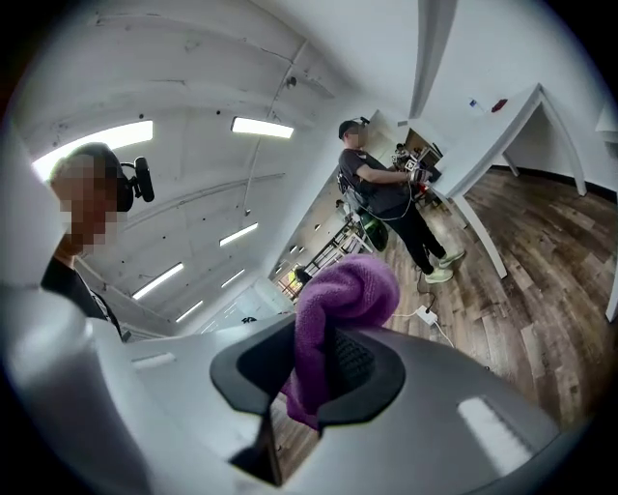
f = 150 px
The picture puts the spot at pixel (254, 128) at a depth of 1.55 metres.
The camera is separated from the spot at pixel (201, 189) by 2.22 metres.
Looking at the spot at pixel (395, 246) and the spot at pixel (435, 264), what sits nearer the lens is the spot at pixel (435, 264).
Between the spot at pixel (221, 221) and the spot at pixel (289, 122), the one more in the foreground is the spot at pixel (289, 122).
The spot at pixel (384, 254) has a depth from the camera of 2.74 metres.
